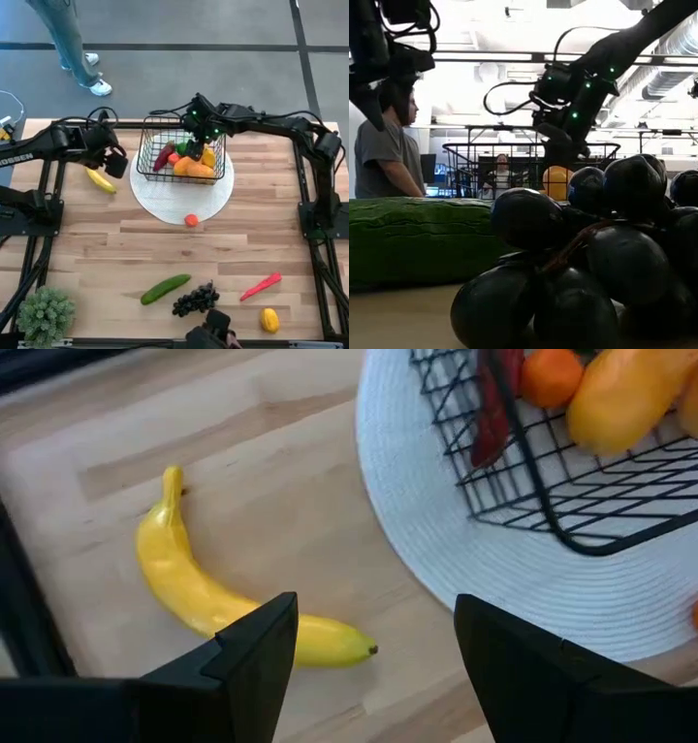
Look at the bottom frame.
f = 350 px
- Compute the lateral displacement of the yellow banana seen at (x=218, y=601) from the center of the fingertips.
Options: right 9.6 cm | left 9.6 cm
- left 9.6 cm
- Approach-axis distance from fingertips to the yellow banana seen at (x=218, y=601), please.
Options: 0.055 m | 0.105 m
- 0.105 m
